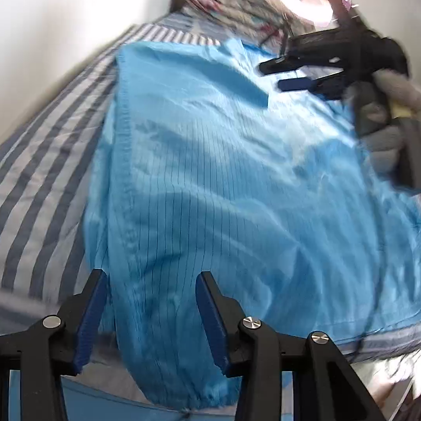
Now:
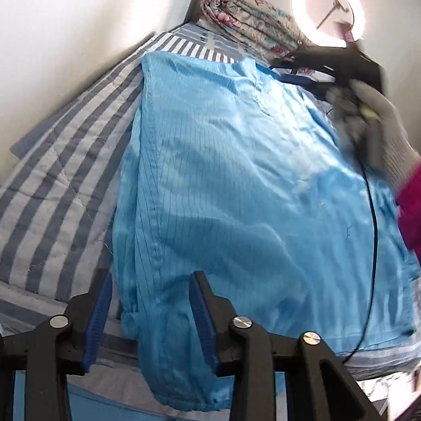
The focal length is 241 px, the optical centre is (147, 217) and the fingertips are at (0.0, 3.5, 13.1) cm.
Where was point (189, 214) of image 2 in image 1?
[164, 192]
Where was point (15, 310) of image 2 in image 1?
out of view
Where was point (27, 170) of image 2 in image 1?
[3, 173]
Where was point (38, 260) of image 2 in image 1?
[12, 259]
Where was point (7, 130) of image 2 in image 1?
out of view
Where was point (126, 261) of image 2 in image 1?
[98, 248]
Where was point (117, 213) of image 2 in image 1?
[89, 203]
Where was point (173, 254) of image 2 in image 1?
[149, 234]
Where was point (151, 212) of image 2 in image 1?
[124, 195]
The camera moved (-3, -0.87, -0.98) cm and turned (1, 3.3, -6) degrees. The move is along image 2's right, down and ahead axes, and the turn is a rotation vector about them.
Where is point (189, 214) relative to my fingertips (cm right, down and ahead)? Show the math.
Same point in image 1: (164, 192)
Lens distortion: small
With the camera's turn undone = (164, 192) rotated by (-1, -3.3, 6) degrees = (152, 197)
Disparity in x = 152 - 189 = -37 px
Pixels from centre = 152 - 147 = 5 px
Depth = (focal length * move right - pixels from centre * move ahead) / disparity = (241 * (-3) - 5 * (-0.98)) / (-37) = (-723 - (-4.9)) / (-37) = -718.1 / (-37) = 19.4 cm
Right of the camera = (x - centre x) * depth / focal length = (189 - 147) * 19.4 / 241 = 3.4 cm
Down from the camera = (y - centre y) * depth / focal length = (214 - 217) * 19.4 / 241 = -0.2 cm
From the fingertips = (right, down, depth) - fingertips = (3.4, -0.2, 19.4) - (0.0, 3.5, 13.1) = (3.4, -3.7, 6.3) cm
Between the fingers? no
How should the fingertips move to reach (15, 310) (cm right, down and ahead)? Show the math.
Same point in image 1: out of view, so can't triangulate
Depth ~ 13.2 cm
Right of the camera ~ -8.6 cm
Down from the camera ~ 6.1 cm
From the fingertips = (right, down, depth) - fingertips = (-8.6, 6.1, 13.2) - (0.0, 3.5, 13.1) = (-8.6, 2.6, 0.1) cm
Between the fingers? no
